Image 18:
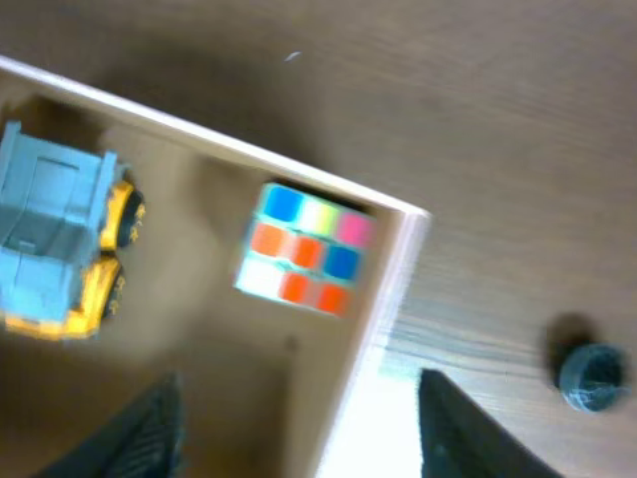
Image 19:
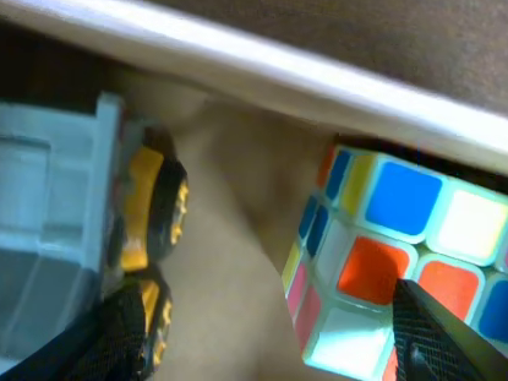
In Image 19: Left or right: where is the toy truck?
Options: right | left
left

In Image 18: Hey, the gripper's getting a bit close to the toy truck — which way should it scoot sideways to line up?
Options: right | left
left

